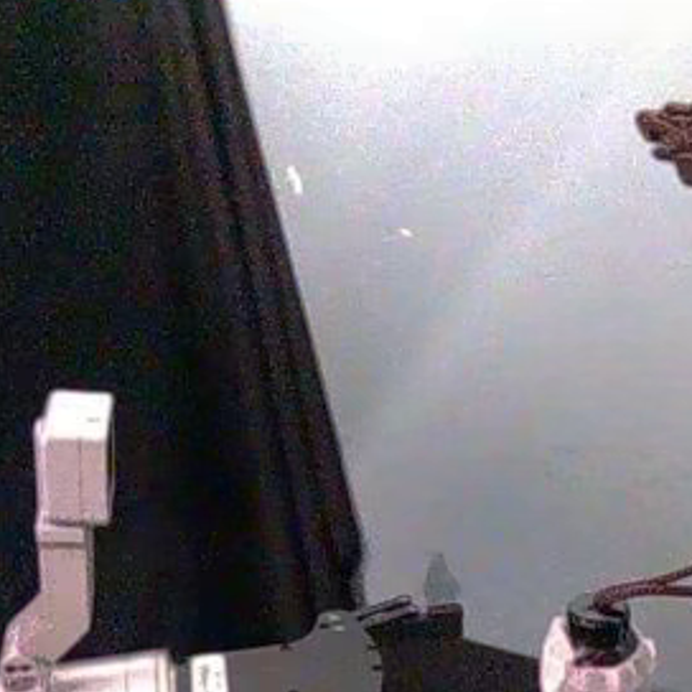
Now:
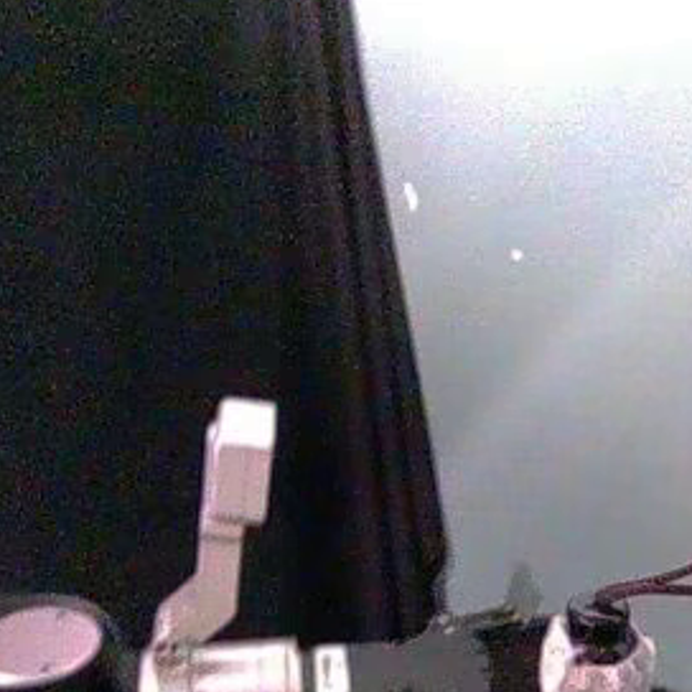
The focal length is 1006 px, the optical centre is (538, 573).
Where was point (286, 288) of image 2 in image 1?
[169, 282]
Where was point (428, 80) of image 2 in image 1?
[302, 54]
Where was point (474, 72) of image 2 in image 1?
[347, 42]
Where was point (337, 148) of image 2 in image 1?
[213, 132]
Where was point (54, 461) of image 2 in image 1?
out of view
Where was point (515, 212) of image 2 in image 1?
[400, 187]
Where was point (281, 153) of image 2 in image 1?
[153, 140]
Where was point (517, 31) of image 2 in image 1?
out of view
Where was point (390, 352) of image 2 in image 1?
[285, 343]
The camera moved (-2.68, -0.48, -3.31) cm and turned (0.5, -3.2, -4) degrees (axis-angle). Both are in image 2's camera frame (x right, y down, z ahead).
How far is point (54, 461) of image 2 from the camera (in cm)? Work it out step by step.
Same point in image 1: out of view, so can't triangulate
Estimated depth: about 95.2 cm
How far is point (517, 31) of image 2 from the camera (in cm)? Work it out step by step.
Same point in image 1: out of view, so can't triangulate
Estimated depth: about 84.9 cm
